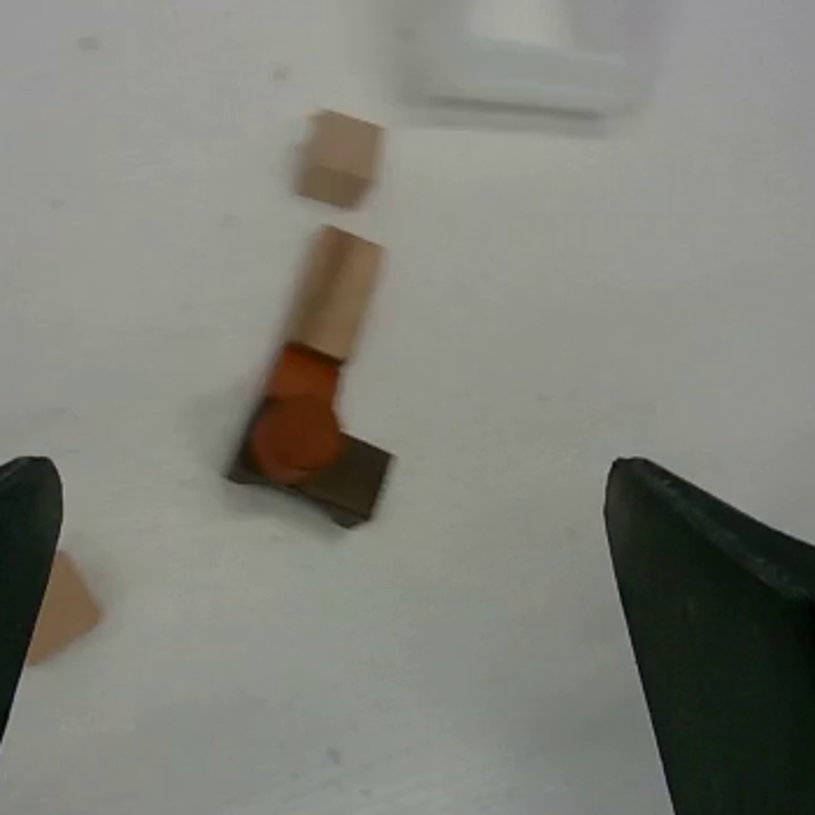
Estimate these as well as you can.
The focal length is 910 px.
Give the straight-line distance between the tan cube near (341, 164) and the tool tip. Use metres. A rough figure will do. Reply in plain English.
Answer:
About 0.28m straight-line.
